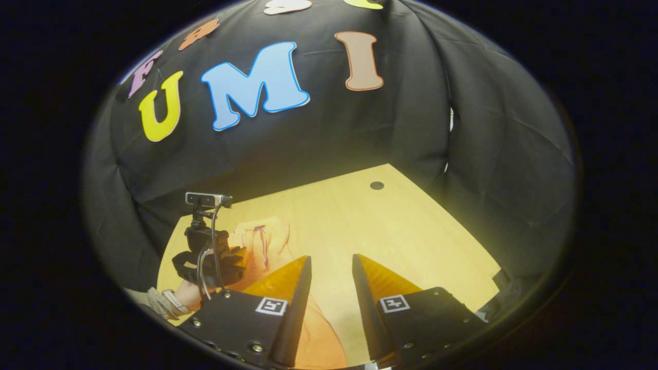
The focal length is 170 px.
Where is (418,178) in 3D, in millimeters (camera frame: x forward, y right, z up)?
(725, 434, 60)

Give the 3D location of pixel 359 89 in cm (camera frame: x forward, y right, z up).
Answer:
(53.7, 11.9, 45.4)

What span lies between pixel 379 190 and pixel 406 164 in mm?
249

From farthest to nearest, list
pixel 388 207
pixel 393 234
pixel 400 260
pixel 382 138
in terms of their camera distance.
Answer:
1. pixel 382 138
2. pixel 388 207
3. pixel 393 234
4. pixel 400 260

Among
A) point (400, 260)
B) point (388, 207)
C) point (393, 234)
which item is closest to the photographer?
point (400, 260)

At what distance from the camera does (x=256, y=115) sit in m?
0.537

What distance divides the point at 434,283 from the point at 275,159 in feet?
2.373

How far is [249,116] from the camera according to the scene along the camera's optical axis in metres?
0.532

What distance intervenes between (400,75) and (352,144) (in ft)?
1.412

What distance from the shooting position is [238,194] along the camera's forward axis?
27.85 inches

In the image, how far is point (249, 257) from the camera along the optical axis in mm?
400

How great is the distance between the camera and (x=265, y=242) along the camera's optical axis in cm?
44.9

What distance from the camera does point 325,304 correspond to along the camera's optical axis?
27.5cm

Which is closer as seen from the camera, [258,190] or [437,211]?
[437,211]

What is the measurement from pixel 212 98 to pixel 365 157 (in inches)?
29.66

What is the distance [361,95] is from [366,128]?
165 mm

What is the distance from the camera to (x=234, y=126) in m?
0.538

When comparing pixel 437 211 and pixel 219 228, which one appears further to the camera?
pixel 219 228

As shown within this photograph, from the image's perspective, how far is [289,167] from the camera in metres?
0.688

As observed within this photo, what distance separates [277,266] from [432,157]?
779 millimetres

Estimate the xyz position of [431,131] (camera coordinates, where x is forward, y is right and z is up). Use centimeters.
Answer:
(58.6, 45.0, 29.2)

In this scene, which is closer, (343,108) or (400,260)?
(400,260)

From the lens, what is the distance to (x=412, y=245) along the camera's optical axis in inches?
14.49
